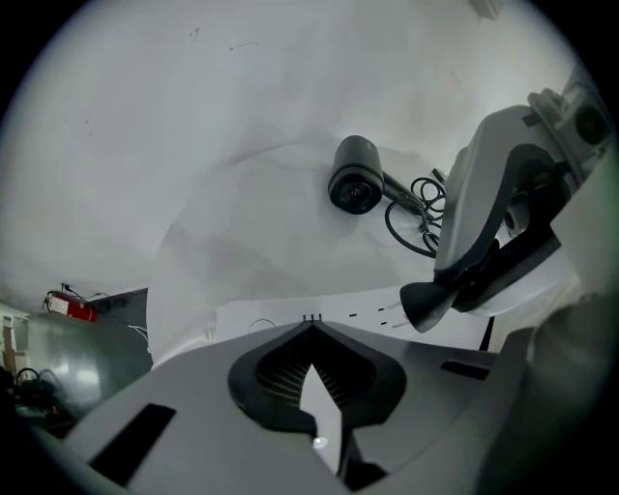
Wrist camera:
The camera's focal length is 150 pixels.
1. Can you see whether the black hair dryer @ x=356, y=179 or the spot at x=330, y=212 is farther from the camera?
spot at x=330, y=212
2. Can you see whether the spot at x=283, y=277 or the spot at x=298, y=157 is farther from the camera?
spot at x=298, y=157
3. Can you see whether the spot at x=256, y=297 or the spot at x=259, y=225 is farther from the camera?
spot at x=259, y=225
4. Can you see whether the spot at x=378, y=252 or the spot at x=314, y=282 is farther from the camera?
spot at x=378, y=252
